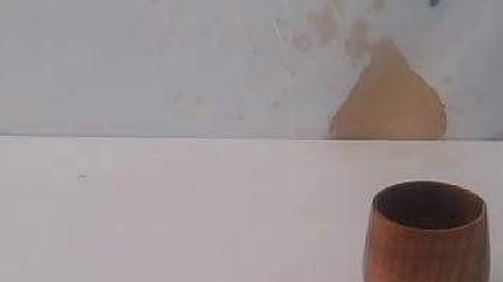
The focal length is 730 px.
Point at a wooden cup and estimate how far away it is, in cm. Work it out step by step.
Location: (426, 257)
Edges: (363, 258), (488, 258)
Size in the image = 488 - 363 = 125 px
Real size ≈ 7.3 cm
Depth = focal length · real size / size in the image = 730 · 7.3 / 125 = 42.6 cm
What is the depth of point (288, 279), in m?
0.514
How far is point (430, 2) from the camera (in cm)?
66.6
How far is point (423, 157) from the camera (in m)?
0.697
